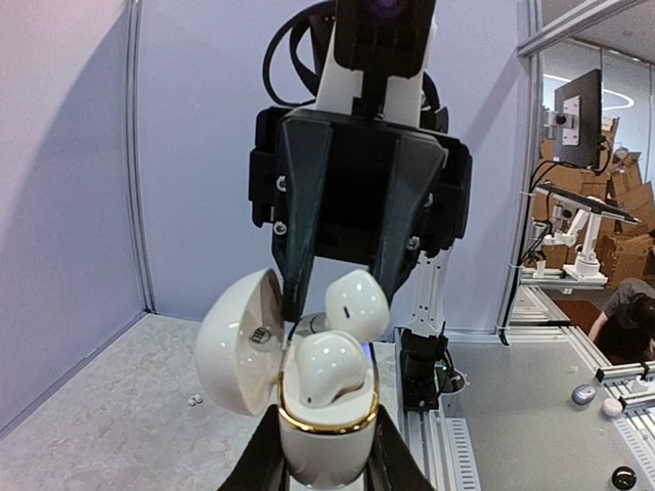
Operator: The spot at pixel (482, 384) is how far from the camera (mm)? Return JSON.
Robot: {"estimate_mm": 652}
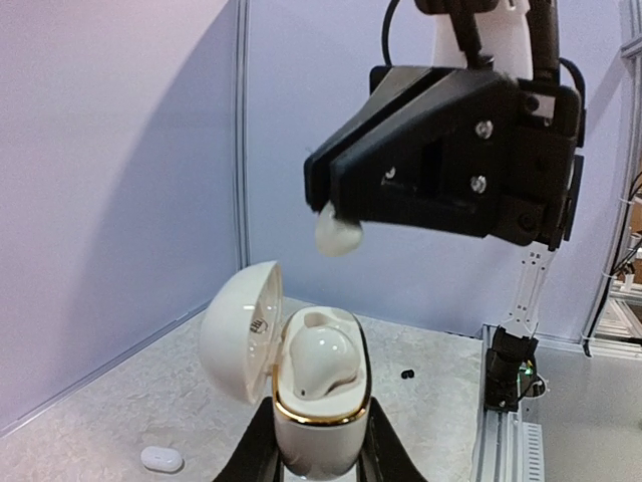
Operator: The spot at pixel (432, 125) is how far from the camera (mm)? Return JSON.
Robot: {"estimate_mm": 95}
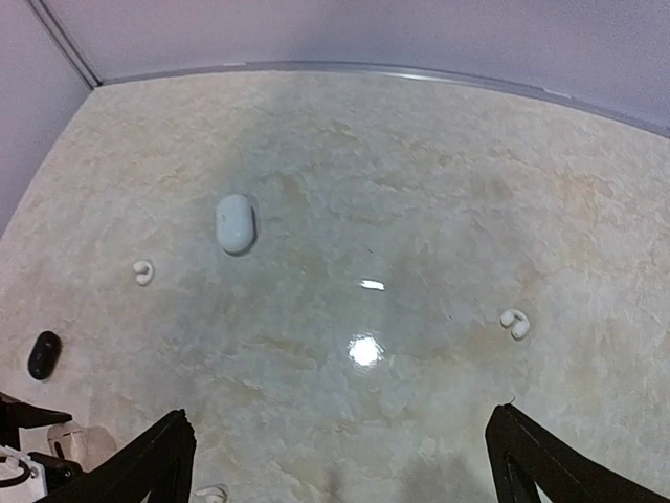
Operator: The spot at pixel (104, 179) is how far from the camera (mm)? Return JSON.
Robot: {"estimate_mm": 457}
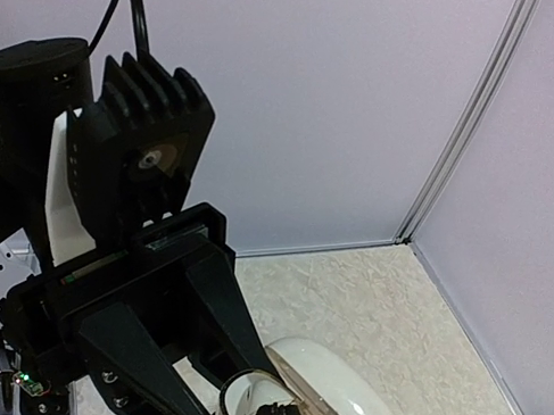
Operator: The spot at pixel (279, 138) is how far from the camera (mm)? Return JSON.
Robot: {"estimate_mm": 628}
